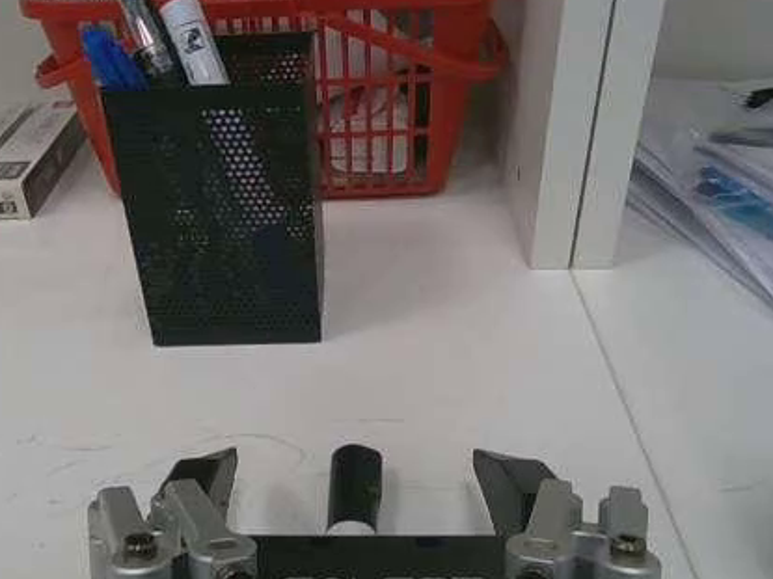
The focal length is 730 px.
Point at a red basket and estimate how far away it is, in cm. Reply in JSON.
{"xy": [367, 40], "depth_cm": 32.5}
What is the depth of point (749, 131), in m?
0.334
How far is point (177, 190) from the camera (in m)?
0.259
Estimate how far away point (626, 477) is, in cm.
23.2
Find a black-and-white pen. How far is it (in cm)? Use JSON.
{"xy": [349, 488], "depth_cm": 21.5}
